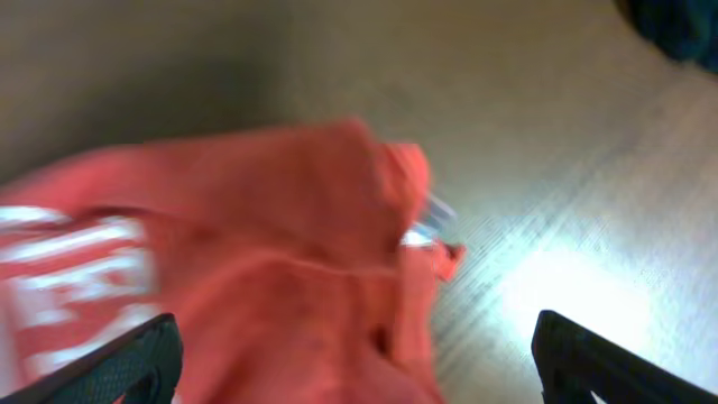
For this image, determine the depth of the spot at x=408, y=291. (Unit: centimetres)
18.0 centimetres, roughly.
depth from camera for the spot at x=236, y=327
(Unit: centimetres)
Around 15.8 centimetres.
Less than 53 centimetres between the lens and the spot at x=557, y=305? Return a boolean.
true
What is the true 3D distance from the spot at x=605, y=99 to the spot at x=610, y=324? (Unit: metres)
They're about 0.183 metres apart.
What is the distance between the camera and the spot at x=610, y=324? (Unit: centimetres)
26.9 centimetres, roughly.
